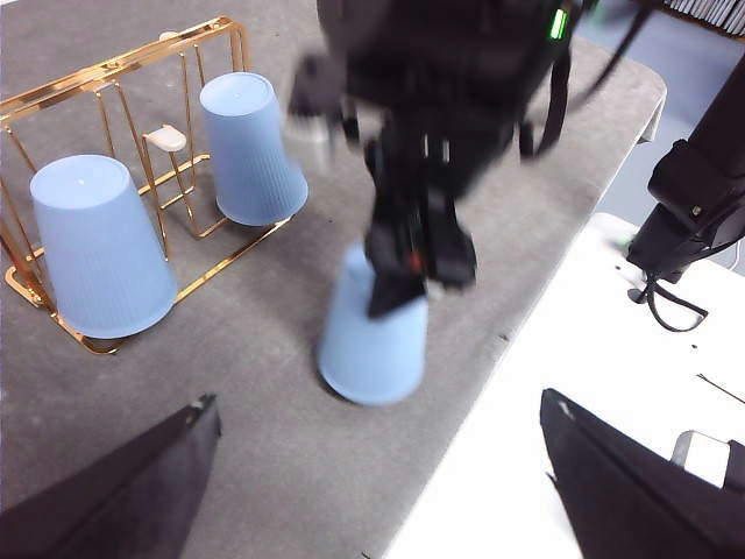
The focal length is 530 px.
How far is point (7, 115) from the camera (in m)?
0.320
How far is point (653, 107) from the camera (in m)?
0.783
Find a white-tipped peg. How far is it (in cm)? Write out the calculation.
Pixel: (168, 136)
Edges: (155, 131), (183, 148)
Apparent span = √((183 - 155)² + (148 - 131)²) = 33 px
Physical span ≈ 2.4 cm
Depth = focal length · physical span / apparent span = 530 · 2.4 / 33 = 38.5 cm
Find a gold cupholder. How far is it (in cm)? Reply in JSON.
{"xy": [116, 70], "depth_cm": 36.3}
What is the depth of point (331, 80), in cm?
25.6
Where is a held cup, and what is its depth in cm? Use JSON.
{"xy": [370, 338], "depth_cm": 35.2}
